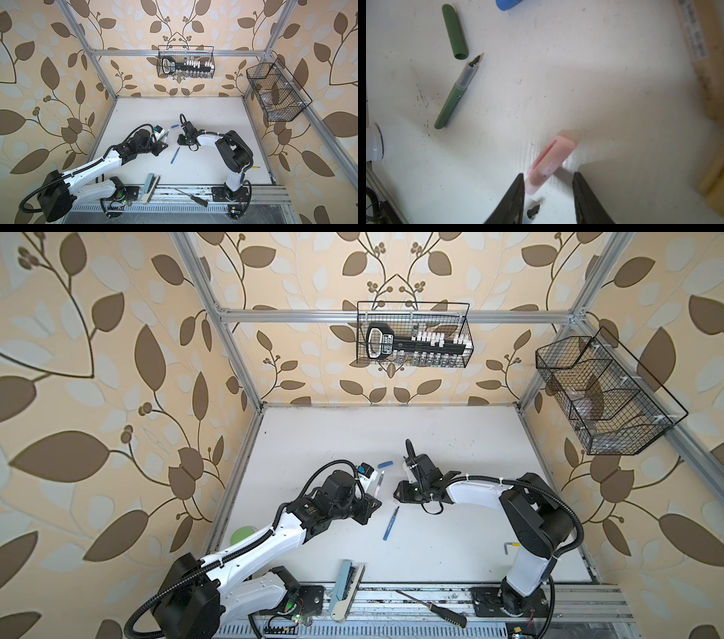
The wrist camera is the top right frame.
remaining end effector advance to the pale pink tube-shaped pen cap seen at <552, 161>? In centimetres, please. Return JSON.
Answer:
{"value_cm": 0.6}
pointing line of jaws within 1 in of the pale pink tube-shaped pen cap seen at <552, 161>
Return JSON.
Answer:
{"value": true}
